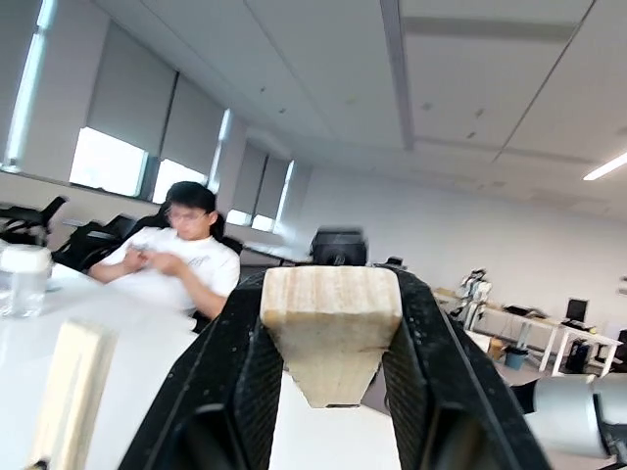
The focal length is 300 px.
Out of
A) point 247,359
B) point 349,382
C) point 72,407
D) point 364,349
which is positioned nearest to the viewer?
point 247,359

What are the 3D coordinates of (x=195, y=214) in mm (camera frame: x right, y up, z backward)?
(-495, 151, -1147)

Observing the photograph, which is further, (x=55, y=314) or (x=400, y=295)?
(x=55, y=314)

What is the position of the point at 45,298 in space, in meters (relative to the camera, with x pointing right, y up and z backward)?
(-0.720, -0.114, -0.768)

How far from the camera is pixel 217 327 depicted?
6.4cm

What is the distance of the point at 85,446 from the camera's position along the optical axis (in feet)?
0.566

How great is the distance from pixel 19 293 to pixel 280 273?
844mm

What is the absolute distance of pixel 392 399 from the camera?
7.4cm

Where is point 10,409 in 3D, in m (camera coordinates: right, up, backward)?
(-0.426, -0.211, -0.393)

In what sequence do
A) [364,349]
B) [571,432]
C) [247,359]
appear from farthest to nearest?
1. [571,432]
2. [364,349]
3. [247,359]

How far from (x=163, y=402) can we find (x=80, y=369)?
16.9 centimetres

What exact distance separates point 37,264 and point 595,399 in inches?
37.00

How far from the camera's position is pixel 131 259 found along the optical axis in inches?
43.30

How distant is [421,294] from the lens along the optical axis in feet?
0.233

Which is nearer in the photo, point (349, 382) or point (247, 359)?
point (247, 359)

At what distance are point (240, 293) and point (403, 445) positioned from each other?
0.052 metres

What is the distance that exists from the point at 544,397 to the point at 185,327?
2.590 feet

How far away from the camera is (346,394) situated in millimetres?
114

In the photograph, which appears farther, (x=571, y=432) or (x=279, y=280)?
(x=571, y=432)

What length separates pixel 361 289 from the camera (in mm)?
70

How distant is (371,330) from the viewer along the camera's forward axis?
0.071 meters

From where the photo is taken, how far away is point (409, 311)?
0.066 meters
